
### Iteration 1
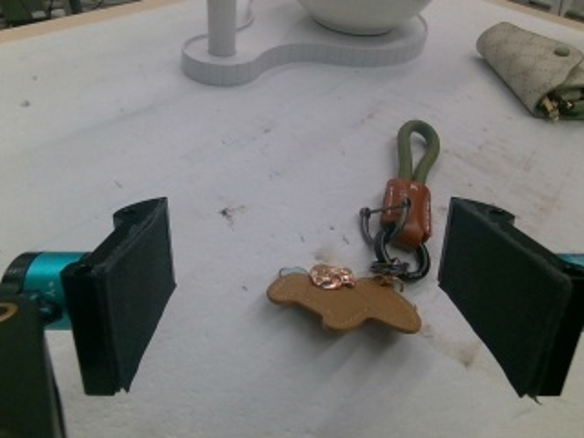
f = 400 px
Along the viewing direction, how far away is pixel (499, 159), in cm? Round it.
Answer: 25 centimetres.
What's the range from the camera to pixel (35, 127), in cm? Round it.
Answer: 22 centimetres.

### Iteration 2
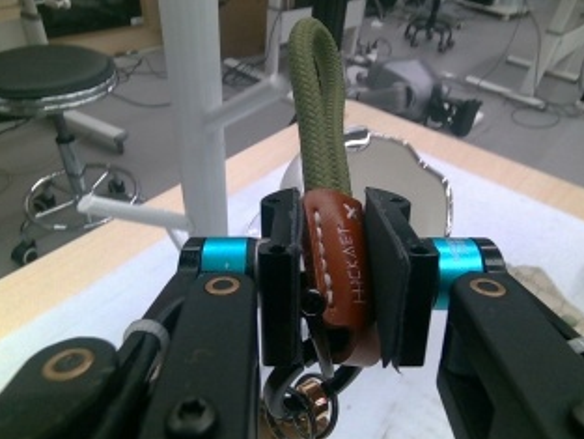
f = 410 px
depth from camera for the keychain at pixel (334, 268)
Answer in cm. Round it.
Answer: 9 centimetres.
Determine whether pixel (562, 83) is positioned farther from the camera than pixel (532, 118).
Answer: Yes.
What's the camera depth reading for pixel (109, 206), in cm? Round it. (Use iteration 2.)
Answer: 16 centimetres.
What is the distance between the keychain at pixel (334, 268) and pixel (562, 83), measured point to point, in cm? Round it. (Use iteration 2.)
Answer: 318 centimetres.

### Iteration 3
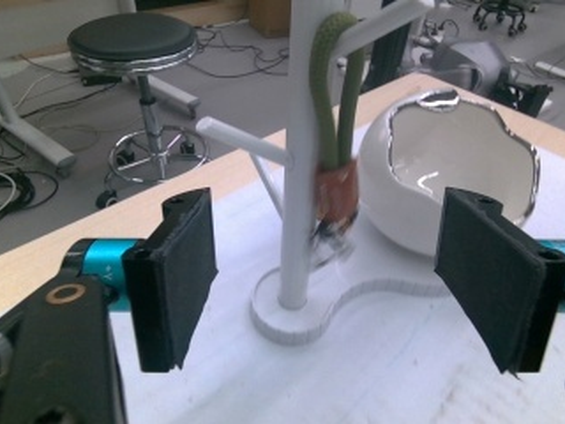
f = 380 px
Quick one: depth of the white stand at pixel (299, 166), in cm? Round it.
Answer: 19 centimetres.

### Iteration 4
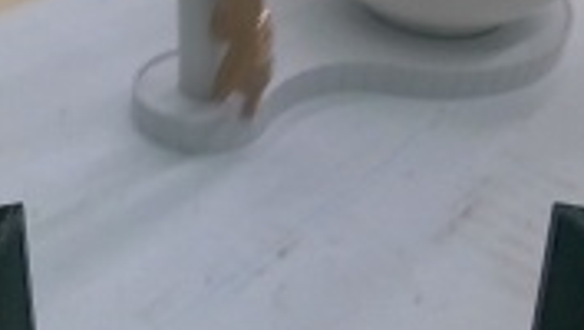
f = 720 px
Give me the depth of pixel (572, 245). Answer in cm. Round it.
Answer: 10 centimetres.
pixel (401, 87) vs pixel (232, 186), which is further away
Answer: Pixel (401, 87).

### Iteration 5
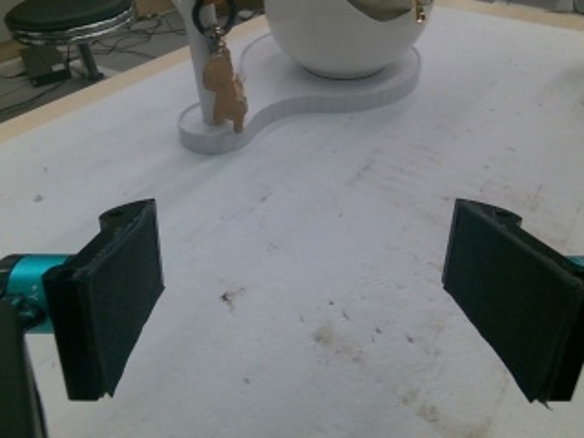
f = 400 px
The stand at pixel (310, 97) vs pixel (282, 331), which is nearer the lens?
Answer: Pixel (282, 331).
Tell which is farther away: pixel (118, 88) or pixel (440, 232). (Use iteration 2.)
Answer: Pixel (118, 88).
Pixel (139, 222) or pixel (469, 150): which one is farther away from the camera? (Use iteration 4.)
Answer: Pixel (469, 150).
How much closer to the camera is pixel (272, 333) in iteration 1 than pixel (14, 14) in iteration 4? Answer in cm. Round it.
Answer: 21 centimetres.
